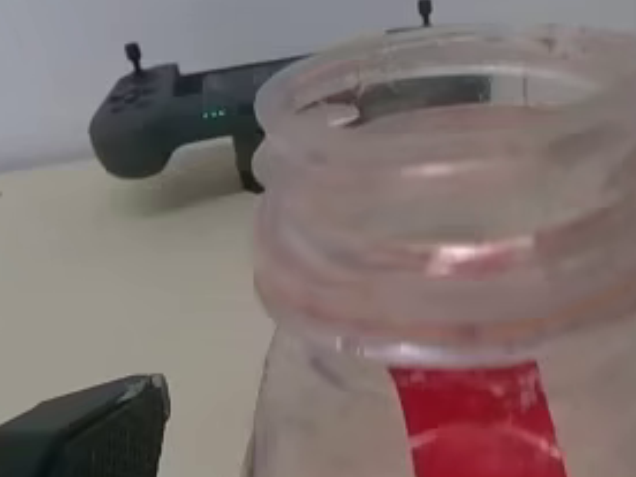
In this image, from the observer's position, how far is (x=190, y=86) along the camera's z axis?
492mm

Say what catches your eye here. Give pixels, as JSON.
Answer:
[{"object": "bottle", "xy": [478, 457]}]

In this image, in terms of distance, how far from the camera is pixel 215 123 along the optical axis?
0.47 meters

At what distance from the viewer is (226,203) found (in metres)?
0.49

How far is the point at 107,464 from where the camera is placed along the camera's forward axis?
3.33 inches

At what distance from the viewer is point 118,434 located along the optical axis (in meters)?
0.09
